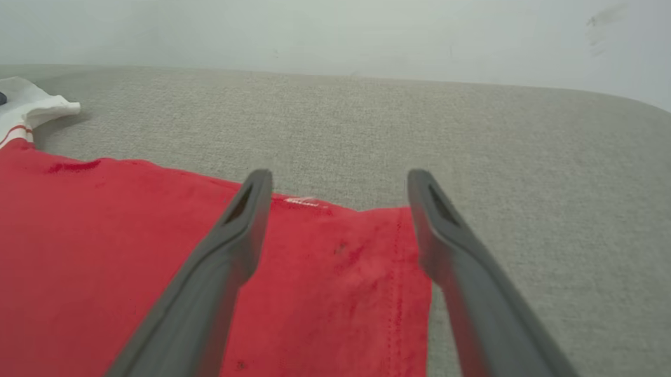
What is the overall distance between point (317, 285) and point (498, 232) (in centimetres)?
10.9

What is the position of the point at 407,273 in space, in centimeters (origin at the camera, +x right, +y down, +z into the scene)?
(3.2, 3.8, 15.8)

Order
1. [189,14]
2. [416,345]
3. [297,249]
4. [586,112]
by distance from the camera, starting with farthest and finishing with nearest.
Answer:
[189,14]
[586,112]
[297,249]
[416,345]

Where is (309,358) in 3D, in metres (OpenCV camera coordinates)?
(-0.011, 0.068, 0.143)

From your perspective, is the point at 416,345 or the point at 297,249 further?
the point at 297,249

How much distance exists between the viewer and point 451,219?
87mm

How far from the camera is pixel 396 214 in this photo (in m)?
0.179

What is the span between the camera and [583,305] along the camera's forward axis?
0.166m

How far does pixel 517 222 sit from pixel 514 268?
34 mm

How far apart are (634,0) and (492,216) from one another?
0.463 meters

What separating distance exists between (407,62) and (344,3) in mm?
131

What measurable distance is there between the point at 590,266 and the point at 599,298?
0.019 meters

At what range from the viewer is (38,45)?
580 mm

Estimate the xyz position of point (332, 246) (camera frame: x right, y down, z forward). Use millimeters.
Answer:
(-2, 28, 170)

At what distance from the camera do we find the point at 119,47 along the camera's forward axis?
563 mm

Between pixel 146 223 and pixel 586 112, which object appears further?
pixel 586 112

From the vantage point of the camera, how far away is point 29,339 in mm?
153

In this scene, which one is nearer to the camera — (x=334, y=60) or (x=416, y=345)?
(x=416, y=345)

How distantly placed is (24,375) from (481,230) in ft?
0.746

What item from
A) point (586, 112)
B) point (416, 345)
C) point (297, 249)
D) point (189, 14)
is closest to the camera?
point (416, 345)

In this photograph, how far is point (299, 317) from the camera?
0.500 ft

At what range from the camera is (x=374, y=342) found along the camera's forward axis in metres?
0.144

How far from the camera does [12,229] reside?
0.633 feet
